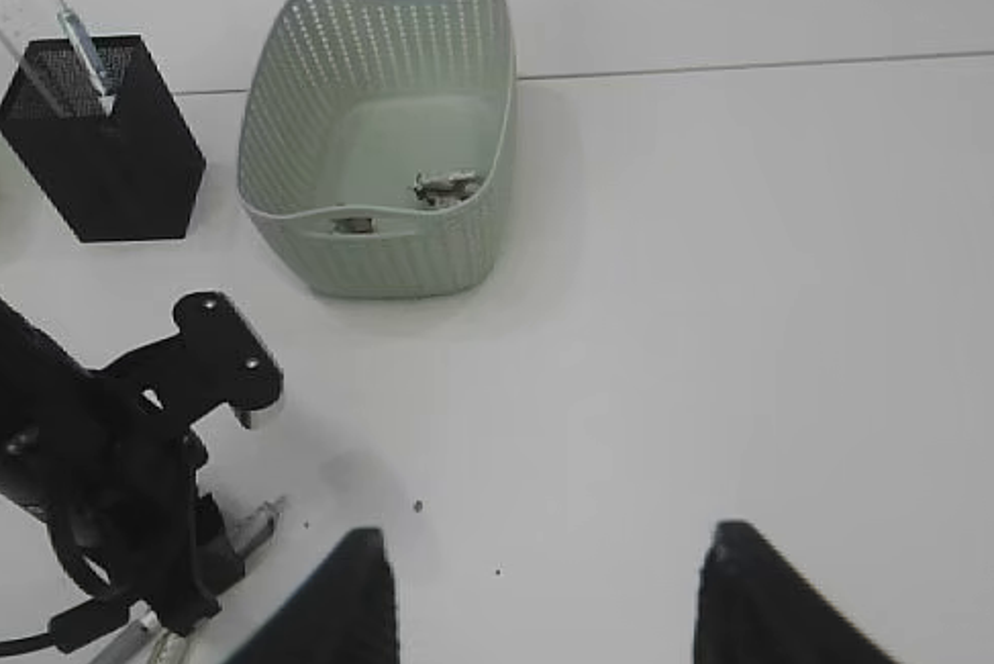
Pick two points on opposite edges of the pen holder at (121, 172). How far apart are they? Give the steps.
Physical span ≈ 9.4 cm
Opposite edges: (35, 177), (174, 104)
Apparent span = √((174 - 35)² + (177 - 104)²) = 157 px
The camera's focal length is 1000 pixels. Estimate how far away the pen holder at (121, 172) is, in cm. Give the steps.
Depth = focal length × physical span / apparent span = 1000 × 9.4 / 157 = 59.9 cm
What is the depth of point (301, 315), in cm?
62.0
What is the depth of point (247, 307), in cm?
62.8
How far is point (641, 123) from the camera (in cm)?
68.8
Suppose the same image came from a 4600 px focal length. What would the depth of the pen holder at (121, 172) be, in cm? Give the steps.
Depth = focal length × physical span / apparent span = 4600 × 9.4 / 157 = 275.4 cm
